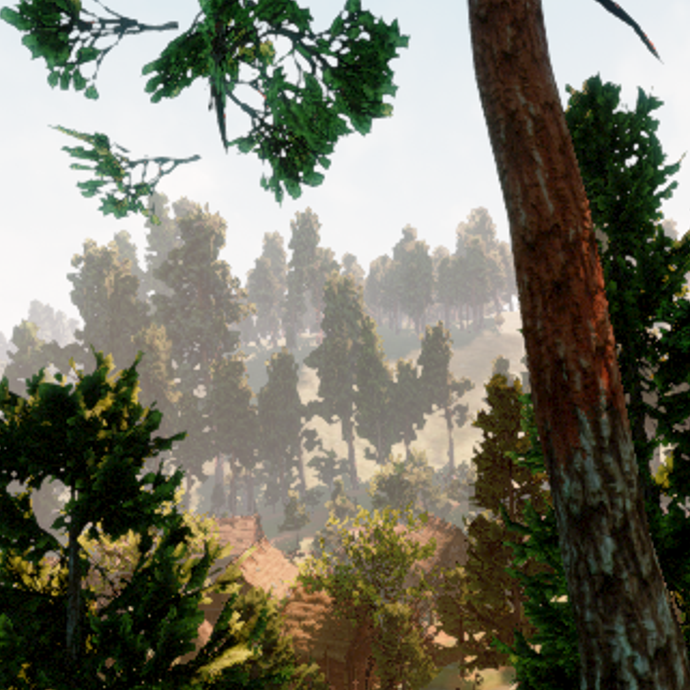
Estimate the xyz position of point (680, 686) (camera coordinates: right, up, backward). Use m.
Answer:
(3.82, -3.90, -7.21)

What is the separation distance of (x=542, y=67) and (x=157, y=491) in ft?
32.5

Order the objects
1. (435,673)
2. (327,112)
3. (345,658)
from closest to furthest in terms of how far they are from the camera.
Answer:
(327,112), (435,673), (345,658)

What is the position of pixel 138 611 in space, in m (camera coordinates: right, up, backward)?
(-3.59, -4.84, -13.13)

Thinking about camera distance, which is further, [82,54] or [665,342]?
[82,54]

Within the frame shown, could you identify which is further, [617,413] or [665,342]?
[665,342]

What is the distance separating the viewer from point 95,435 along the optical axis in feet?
45.8

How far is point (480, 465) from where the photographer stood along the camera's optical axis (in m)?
43.9

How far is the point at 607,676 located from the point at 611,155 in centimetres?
1119

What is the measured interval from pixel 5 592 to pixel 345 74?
1257 centimetres

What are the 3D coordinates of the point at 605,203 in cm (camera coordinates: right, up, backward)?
(571, 308, -1429)

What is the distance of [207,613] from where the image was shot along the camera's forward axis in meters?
69.2

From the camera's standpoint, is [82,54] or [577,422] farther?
[82,54]

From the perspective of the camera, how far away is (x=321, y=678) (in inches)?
1763

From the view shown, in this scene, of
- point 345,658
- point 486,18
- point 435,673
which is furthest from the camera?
point 345,658

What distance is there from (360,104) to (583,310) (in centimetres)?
917

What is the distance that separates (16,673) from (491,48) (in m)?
12.5

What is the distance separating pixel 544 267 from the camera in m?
8.59

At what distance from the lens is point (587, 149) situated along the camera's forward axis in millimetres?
14788

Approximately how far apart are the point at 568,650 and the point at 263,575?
62640 mm

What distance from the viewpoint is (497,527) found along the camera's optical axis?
41.6 m

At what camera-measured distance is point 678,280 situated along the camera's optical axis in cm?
1312

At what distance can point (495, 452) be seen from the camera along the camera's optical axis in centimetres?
4260
